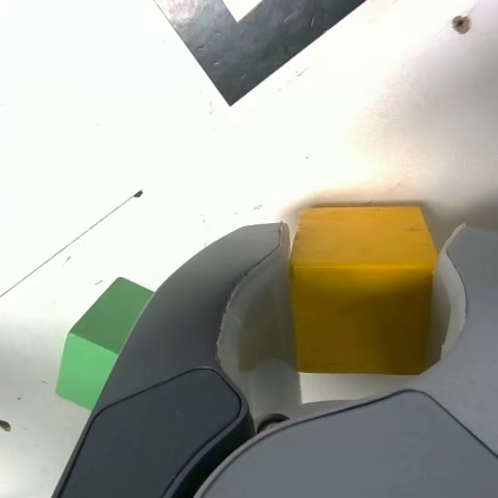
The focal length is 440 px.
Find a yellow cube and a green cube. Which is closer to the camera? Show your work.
Yellow cube: pixel (361, 288), depth ~ 11.5 cm
Green cube: pixel (99, 344), depth ~ 16.4 cm
Comparison: 11.5 < 16.4
Closer: yellow cube
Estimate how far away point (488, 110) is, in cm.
13.8
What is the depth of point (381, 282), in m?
0.113
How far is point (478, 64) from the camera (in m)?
0.132
